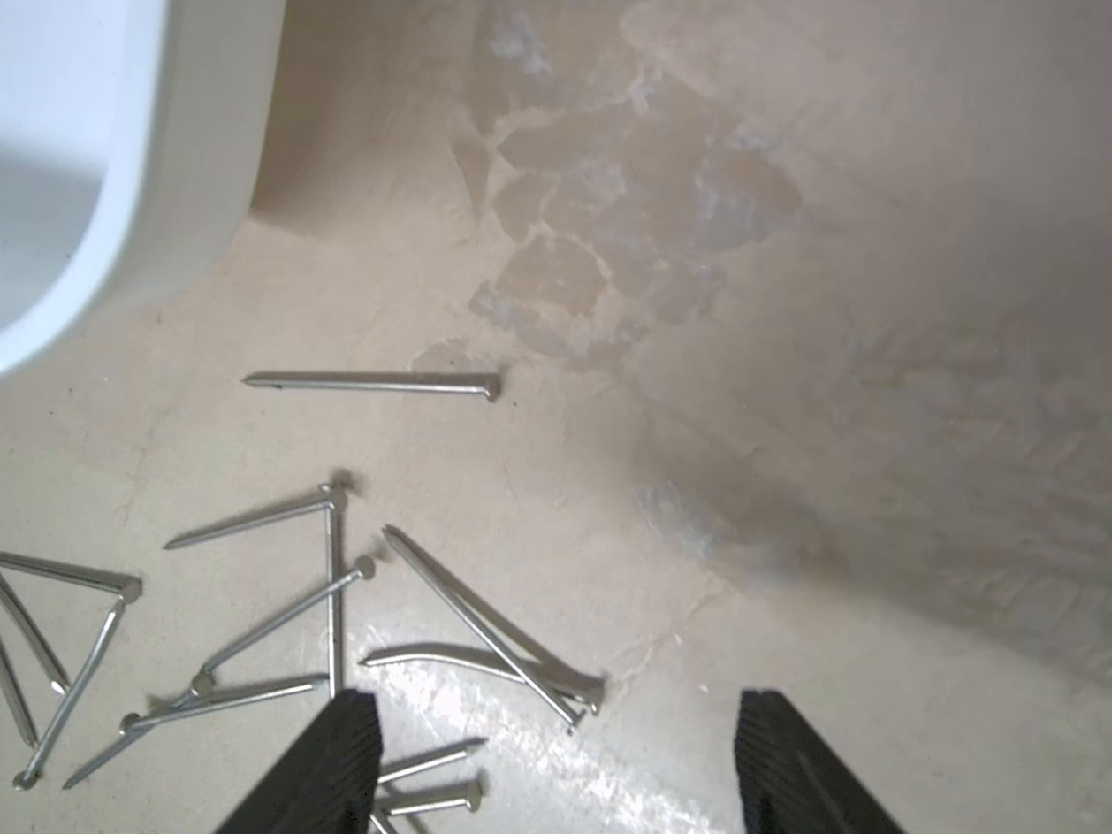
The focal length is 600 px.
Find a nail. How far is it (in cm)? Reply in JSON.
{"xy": [28, 776], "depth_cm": 20.9}
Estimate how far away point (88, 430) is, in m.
0.213
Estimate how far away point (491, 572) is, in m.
0.169
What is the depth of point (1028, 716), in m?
0.133
